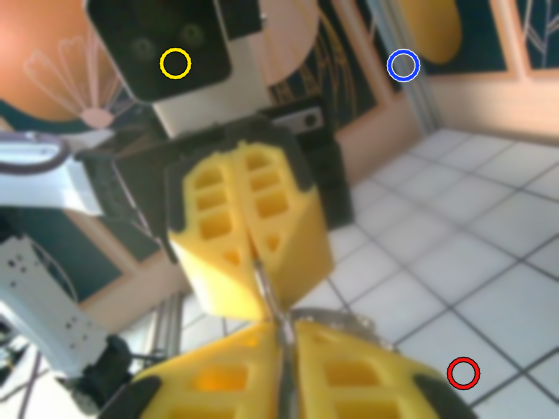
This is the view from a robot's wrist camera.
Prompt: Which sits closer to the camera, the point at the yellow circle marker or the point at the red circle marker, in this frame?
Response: the point at the yellow circle marker

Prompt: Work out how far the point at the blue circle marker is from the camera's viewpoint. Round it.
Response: 75cm

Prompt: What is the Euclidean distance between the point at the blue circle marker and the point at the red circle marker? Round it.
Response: 64cm

